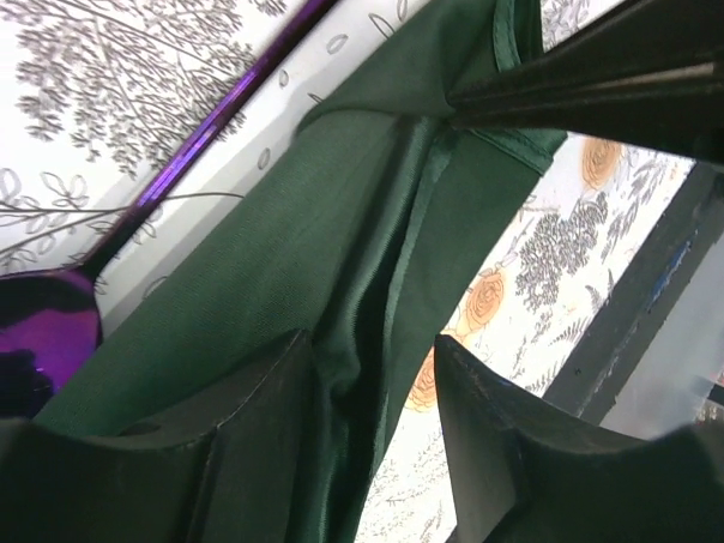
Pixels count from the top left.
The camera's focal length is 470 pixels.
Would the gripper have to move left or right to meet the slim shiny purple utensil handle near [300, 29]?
Left.
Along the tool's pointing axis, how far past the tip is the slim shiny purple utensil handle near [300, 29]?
The slim shiny purple utensil handle near [300, 29] is 46 millimetres ahead.
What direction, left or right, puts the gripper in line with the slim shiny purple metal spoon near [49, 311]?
Left, judging by the image.
